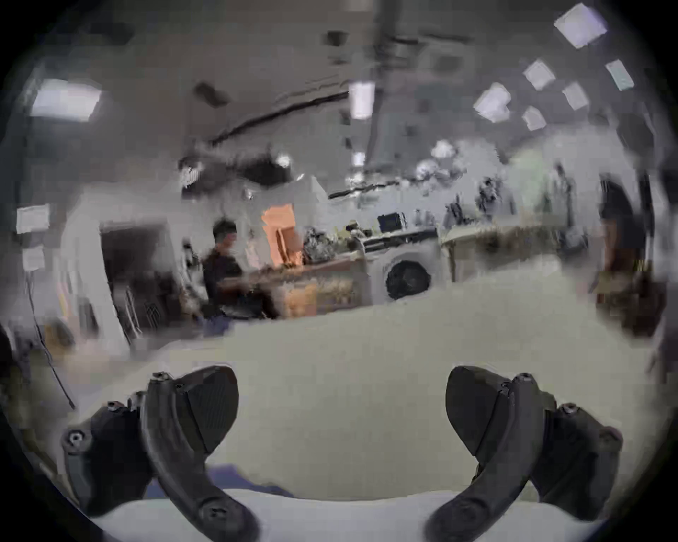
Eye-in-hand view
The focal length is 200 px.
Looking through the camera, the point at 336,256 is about 1.74 m away.
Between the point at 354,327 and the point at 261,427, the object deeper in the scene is the point at 354,327.
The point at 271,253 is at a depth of 6.55 m.
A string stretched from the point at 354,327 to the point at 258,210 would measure 6.55 m.
